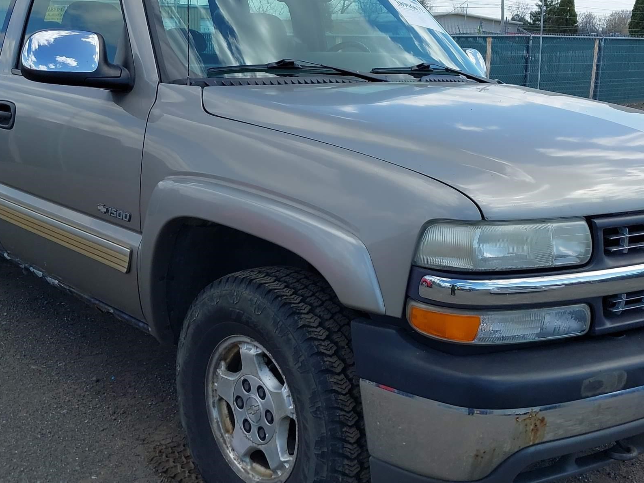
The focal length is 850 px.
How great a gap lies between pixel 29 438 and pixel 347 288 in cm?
178

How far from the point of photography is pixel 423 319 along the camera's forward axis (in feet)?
6.96

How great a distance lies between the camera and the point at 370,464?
228cm

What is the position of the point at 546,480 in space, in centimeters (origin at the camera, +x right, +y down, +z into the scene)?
(59, 63, 227)

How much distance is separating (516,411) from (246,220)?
3.09 ft

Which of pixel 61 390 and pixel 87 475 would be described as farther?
pixel 61 390

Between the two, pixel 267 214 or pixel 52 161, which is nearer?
pixel 267 214

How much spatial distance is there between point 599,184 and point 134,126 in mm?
1613

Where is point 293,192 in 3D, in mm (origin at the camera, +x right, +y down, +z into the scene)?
(-81, -140, 2396)

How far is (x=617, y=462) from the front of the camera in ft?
8.07

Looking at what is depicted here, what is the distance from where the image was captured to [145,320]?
3.11 meters

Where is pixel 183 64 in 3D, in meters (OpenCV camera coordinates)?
(-0.50, -0.63, 3.02)

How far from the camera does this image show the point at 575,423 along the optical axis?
2.16m

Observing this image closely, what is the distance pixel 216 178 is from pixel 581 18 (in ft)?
190

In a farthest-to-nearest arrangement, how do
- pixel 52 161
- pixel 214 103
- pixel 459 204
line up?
pixel 52 161 → pixel 214 103 → pixel 459 204

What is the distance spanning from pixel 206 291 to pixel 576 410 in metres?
1.18

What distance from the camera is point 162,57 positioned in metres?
3.02

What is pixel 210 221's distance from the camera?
8.65ft

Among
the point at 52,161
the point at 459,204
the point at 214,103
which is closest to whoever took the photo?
the point at 459,204

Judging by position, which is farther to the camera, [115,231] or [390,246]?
[115,231]

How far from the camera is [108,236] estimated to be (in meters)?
3.15

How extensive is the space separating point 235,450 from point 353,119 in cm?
112

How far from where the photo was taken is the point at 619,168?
7.71 feet
